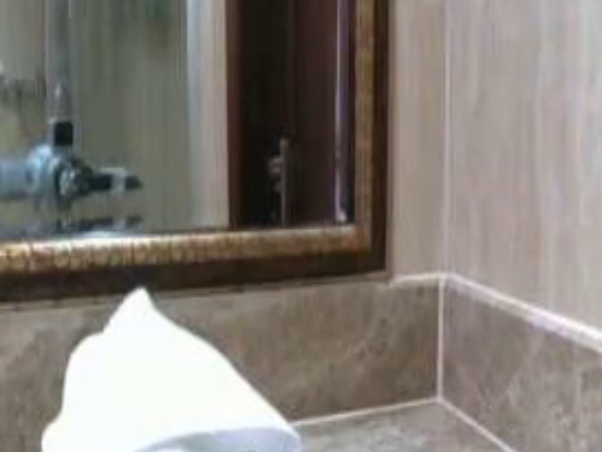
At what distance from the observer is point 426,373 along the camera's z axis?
2.793 feet

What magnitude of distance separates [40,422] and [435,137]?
48.4 cm

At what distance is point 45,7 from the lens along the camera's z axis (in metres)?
2.394

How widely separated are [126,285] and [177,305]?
0.172ft

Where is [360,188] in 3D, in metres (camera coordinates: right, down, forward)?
(0.068, -0.032, 0.803)

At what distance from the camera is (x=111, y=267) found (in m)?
0.730

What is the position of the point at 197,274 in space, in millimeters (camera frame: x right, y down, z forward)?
(-104, 37, 760)

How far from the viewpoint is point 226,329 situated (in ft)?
2.545

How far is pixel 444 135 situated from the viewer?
859 millimetres

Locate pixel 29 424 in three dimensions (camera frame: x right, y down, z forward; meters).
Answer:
(-0.256, 0.142, 0.722)

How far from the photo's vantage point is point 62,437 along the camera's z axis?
0.522 m

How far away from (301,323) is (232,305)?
0.078 meters

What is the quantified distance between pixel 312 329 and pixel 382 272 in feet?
0.326

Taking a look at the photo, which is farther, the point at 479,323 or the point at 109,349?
the point at 479,323

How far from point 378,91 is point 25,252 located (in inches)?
14.91

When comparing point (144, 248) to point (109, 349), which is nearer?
point (109, 349)

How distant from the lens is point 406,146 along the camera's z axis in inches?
33.36

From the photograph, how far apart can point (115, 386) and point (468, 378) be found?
40.3cm

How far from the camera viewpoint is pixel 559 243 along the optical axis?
25.88 inches

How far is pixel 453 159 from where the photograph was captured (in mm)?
844
